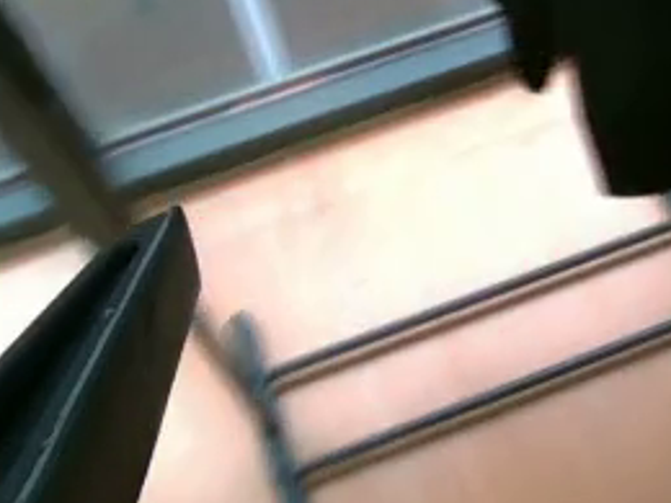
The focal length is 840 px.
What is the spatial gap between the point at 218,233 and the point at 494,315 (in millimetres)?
486

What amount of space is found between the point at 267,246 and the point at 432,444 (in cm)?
43.7

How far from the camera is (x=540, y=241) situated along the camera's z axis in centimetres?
136.8

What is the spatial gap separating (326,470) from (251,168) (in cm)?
55.2

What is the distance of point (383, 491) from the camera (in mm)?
1230

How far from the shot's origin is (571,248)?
1352 mm

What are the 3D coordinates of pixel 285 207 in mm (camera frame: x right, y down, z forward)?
(-83, -75, 1470)

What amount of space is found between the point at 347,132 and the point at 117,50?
0.398 m

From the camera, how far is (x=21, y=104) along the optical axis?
3.887 feet

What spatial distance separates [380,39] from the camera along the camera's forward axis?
4.968 feet

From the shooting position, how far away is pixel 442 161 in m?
1.464

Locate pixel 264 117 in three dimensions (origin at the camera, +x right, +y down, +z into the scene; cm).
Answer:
(-11.9, -23.1, 149.1)

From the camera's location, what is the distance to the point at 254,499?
1.262 m

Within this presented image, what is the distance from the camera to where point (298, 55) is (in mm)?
1493

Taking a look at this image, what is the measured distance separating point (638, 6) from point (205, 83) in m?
1.026

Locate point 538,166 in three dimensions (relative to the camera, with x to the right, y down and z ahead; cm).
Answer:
(34.8, -14.8, 143.3)

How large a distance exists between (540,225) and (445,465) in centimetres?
42.8

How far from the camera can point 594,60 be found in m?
0.611
